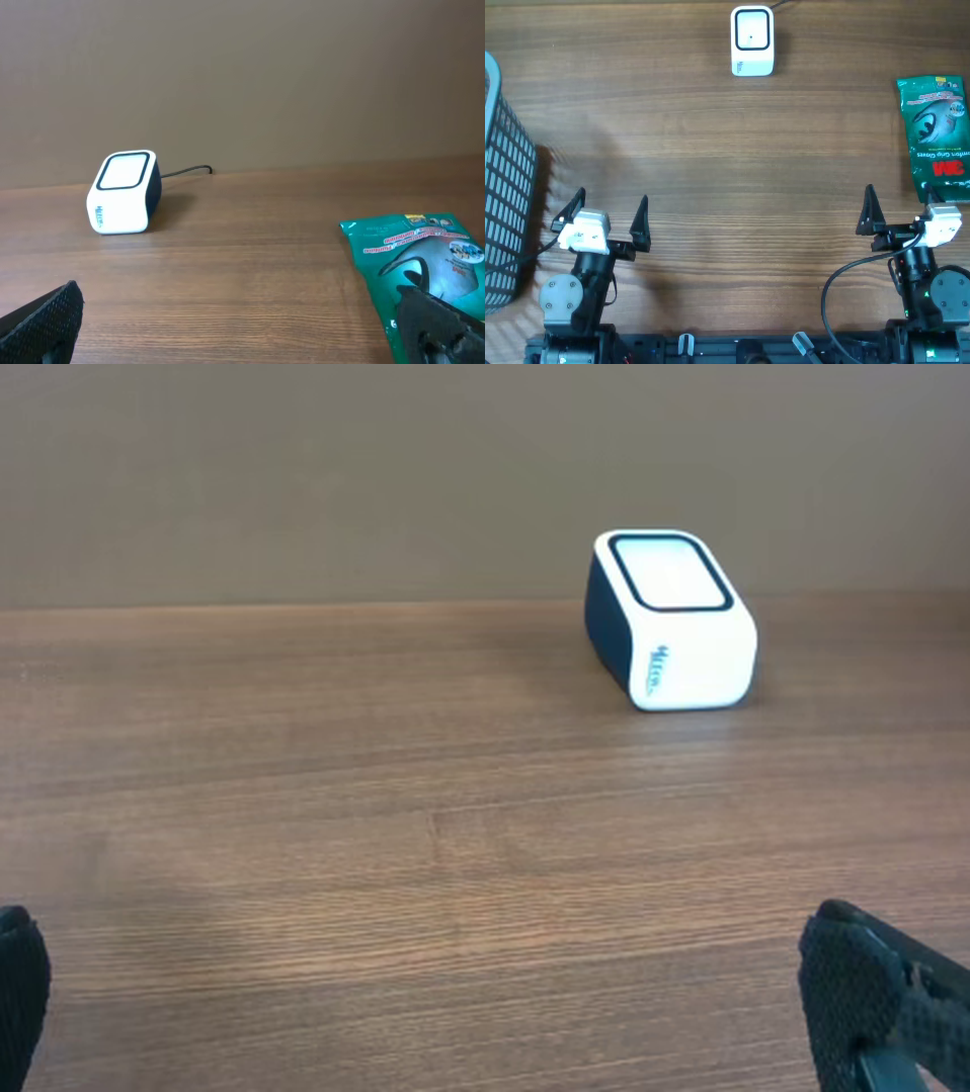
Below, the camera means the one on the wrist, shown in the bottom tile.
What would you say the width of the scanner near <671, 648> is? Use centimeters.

11.7 cm

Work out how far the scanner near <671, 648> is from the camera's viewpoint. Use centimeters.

46.9 cm

